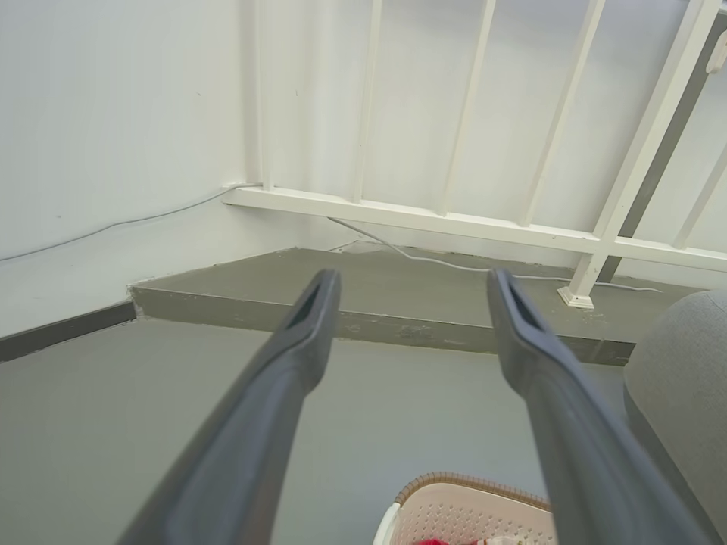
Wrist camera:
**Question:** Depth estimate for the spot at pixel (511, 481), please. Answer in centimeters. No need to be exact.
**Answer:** 57 centimeters

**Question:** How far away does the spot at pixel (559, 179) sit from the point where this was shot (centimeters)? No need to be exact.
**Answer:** 95 centimeters

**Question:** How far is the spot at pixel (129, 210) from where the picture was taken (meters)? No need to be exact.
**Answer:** 0.69 meters

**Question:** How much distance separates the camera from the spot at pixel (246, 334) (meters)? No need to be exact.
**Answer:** 0.80 meters

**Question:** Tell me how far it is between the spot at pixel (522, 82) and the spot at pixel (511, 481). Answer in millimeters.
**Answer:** 834 millimeters

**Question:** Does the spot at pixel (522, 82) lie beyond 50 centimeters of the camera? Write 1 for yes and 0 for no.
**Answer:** 1

